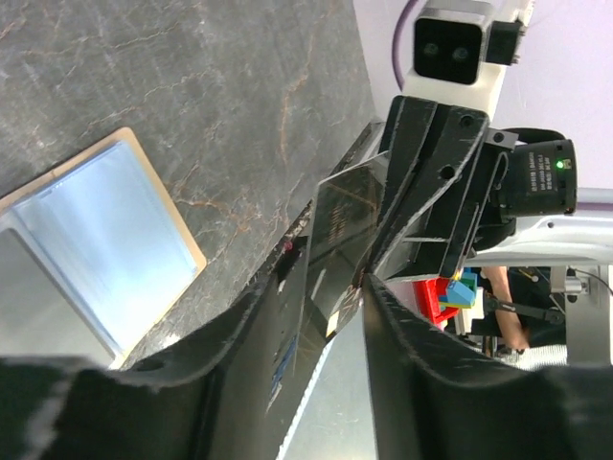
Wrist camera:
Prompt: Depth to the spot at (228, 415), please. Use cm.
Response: About 7.3 cm.

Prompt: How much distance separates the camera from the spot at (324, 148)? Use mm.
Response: It's 499 mm away.

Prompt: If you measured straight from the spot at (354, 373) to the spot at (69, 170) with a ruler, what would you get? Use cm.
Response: The distance is about 44.8 cm.

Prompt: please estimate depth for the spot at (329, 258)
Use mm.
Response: The spot at (329, 258) sits about 155 mm away.

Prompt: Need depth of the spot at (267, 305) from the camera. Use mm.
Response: Around 120 mm.

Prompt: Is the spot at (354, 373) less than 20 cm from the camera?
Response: no

